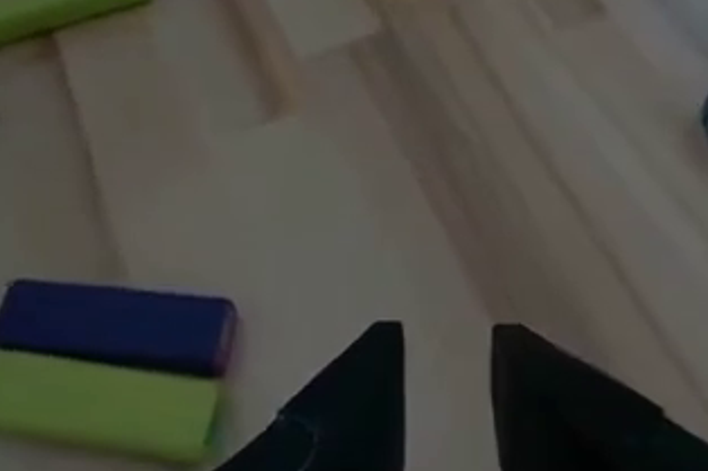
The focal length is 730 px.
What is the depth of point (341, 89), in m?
0.30
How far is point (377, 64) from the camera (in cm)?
31.1
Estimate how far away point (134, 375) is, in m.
0.23
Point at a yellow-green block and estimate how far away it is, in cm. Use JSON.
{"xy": [71, 402], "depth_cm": 22.4}
